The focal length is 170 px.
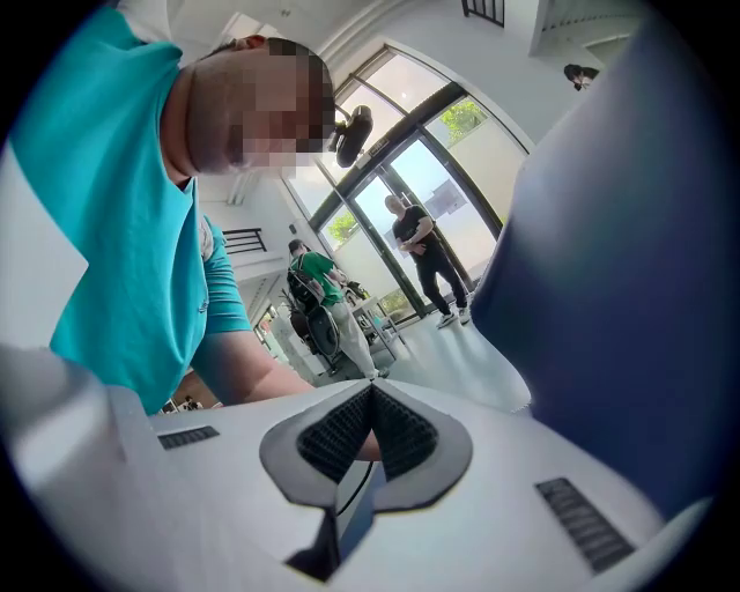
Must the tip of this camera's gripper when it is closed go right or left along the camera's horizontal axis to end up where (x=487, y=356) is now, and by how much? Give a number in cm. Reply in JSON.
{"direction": "right", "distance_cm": 79.7}

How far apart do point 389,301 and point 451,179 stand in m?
2.123

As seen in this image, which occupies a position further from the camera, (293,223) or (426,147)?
(293,223)

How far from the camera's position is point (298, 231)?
3.110m

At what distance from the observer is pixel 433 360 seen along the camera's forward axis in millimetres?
1480

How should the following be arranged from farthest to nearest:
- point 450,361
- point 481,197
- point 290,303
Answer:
point 290,303 > point 481,197 > point 450,361

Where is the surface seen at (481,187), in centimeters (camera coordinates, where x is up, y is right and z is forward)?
(143.1, 143.5, 188.9)

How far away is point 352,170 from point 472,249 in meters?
2.257

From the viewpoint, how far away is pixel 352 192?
2.697 meters

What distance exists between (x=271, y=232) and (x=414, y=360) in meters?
3.860

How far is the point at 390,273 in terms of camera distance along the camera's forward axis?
113.27 inches

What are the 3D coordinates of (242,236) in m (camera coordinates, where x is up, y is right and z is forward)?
(1.318, -2.908, 3.254)

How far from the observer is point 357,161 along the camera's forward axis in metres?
2.397

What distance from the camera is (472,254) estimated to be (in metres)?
2.223

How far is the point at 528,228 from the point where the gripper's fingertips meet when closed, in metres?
0.196

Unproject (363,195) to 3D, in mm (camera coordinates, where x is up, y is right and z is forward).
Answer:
(1647, -158, 2661)

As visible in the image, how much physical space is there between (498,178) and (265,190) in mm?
4425

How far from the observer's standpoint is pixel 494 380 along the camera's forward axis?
831 millimetres

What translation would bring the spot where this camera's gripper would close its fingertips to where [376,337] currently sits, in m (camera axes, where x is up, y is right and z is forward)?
(-0.586, 0.056, 2.554)

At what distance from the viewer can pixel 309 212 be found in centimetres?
327.4

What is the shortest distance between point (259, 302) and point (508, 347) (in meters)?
5.469

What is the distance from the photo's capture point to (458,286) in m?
1.775

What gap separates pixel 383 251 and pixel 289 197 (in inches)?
93.51

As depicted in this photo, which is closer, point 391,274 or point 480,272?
point 480,272

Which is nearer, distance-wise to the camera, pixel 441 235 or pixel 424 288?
pixel 424 288

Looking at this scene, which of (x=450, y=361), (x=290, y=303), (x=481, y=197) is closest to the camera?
(x=450, y=361)

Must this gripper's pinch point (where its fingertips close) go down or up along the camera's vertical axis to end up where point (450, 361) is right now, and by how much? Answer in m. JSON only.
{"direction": "down", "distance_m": 0.479}
